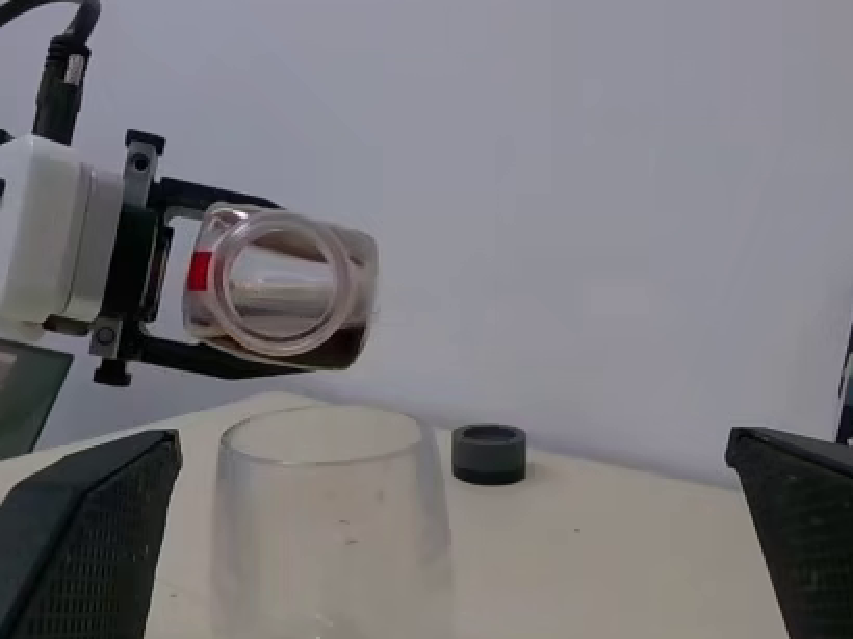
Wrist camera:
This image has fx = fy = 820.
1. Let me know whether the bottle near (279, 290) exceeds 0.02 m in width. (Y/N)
Y
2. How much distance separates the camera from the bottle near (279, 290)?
0.221 m
